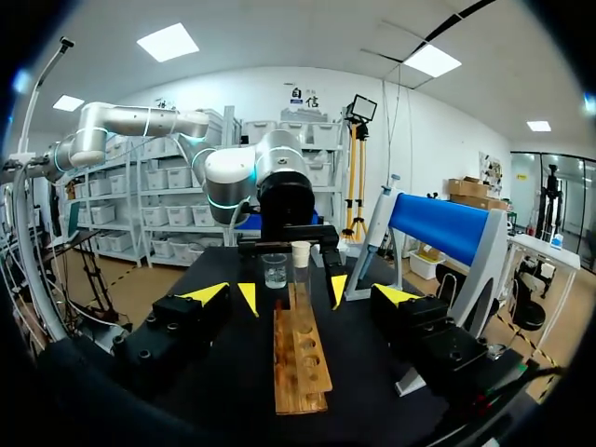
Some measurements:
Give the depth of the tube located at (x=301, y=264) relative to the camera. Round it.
about 22 centimetres
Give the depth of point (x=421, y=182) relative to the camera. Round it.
about 261 centimetres
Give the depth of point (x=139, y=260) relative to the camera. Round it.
about 186 centimetres
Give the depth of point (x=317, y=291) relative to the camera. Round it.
about 49 centimetres
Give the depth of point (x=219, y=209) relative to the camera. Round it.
about 39 centimetres
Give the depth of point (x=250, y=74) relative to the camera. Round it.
about 207 centimetres
